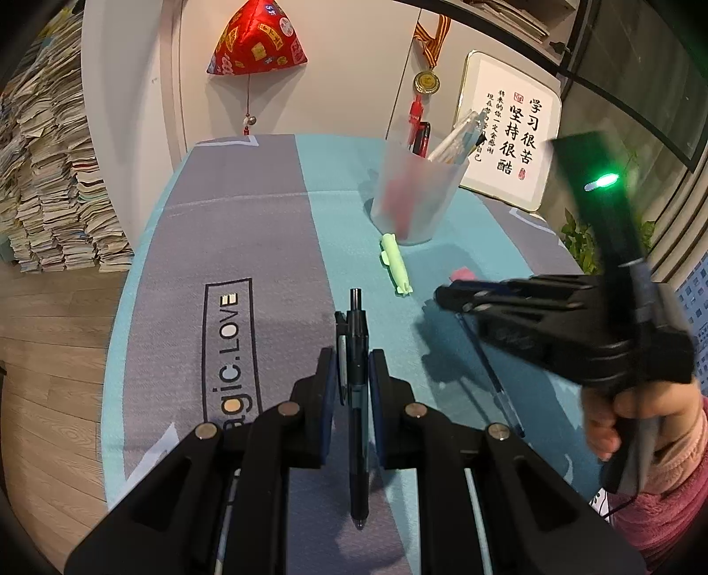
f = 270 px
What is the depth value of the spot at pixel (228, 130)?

51.9 cm, roughly.

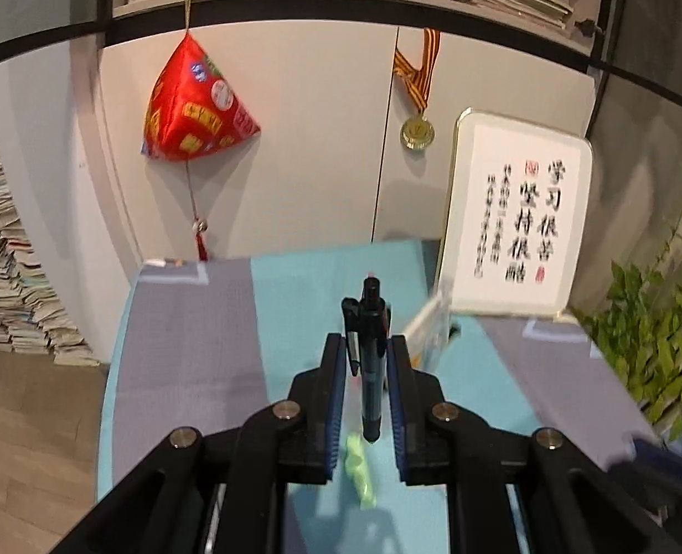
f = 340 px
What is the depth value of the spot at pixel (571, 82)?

54.1 cm, roughly.

